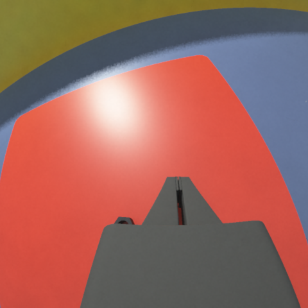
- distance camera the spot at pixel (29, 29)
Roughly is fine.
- approx. 13in
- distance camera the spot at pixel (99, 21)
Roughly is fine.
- approx. 16in
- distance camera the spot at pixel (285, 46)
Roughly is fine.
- approx. 9in
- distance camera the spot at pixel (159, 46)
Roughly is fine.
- approx. 11in
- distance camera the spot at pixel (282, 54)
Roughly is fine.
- approx. 9in
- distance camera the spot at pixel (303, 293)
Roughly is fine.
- approx. 3in
